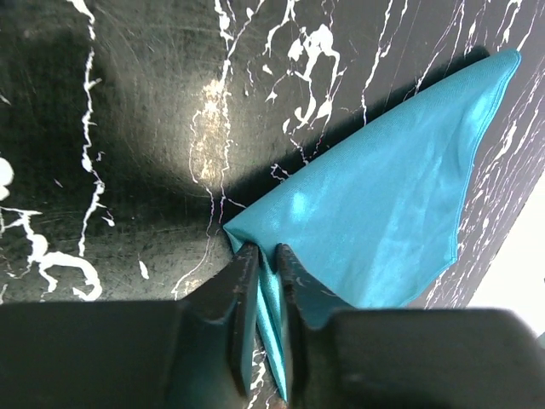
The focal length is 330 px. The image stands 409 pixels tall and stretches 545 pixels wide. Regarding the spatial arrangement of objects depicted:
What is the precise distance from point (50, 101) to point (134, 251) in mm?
60

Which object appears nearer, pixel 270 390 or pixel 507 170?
pixel 270 390

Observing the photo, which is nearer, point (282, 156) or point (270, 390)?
point (282, 156)

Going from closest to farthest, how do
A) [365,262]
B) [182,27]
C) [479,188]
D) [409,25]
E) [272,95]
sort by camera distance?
[182,27] → [272,95] → [409,25] → [365,262] → [479,188]

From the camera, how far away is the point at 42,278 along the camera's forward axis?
110 millimetres

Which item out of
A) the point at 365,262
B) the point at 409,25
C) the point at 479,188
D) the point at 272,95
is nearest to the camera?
the point at 272,95

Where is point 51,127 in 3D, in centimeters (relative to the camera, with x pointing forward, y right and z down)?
(9.3, -6.3, -2.3)

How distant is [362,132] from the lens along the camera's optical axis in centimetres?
17.4

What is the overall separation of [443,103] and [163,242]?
0.184 meters

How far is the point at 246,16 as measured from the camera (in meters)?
0.114

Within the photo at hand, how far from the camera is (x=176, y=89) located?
110 mm

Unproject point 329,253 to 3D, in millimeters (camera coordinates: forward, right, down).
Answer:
(208, 35, 29)

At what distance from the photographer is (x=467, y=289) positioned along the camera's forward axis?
57.6cm

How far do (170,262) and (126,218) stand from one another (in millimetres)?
31

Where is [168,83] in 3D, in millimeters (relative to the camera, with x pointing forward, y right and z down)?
(107, -34, -40)

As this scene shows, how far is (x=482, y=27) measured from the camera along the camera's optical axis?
215 millimetres

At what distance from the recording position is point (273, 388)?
263 mm

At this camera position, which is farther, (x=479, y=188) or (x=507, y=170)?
(x=507, y=170)

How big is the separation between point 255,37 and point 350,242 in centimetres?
14.3

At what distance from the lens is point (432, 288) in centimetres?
42.7

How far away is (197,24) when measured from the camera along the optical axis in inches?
4.12

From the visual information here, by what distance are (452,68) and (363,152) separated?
10.1cm
